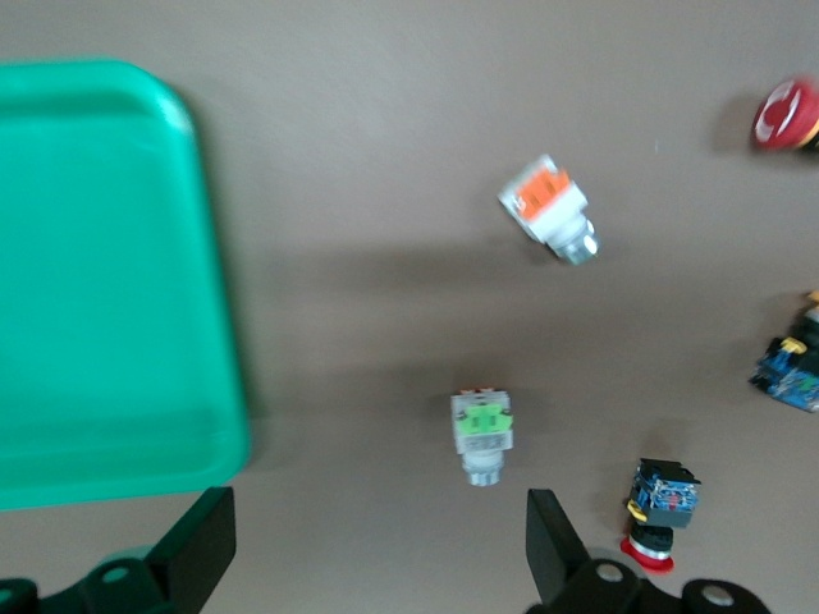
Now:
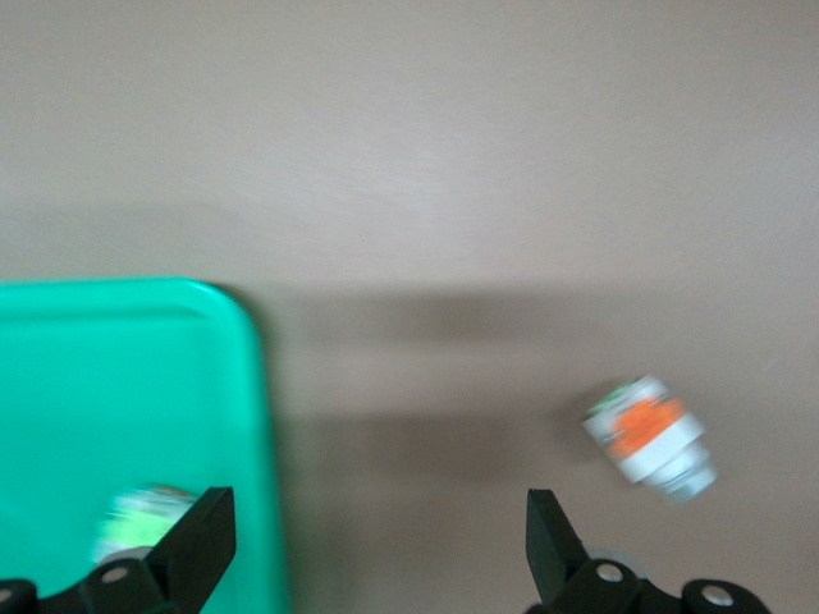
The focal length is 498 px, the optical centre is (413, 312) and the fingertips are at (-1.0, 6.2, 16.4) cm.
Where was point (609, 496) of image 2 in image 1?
[520, 271]
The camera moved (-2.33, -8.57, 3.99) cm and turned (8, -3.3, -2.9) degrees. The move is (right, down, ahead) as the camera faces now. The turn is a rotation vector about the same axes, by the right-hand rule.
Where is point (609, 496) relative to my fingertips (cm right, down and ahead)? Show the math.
Match in image 1: (520, 271)
Lens distortion: small
Without the rotation = (520, 271) rotated by (-8, 3.3, 2.9) degrees = (551, 347)
Parallax in y = 347 − 496 = -149 px
Pixels from centre = 347 − 312 = 35 px
Depth = (focal length × move down − pixels from centre × move ahead) ÷ parallax = (498 × (-8.57) − 35 × 3.99) ÷ (-149) = (-4267.86 − 139.65) ÷ (-149) = -4407.51 ÷ (-149) = 29.6 cm
Right of the camera ≈ 11.8 cm
Down from the camera ≈ 11.1 cm
Offset = (right, down, depth) − fingertips = (11.8, 11.1, 29.6) − (-1.0, 6.2, 16.4) = (12.8, 4.9, 13.2) cm
Is that point where the fingertips would close? no
